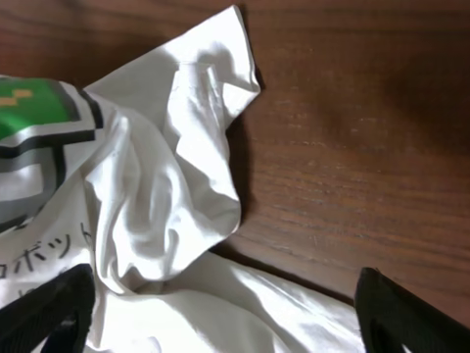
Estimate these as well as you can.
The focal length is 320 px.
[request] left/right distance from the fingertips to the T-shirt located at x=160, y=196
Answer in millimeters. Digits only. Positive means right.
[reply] -41
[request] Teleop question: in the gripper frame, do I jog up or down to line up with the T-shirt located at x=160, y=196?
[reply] down
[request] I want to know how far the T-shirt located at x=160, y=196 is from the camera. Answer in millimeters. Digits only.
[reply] 198
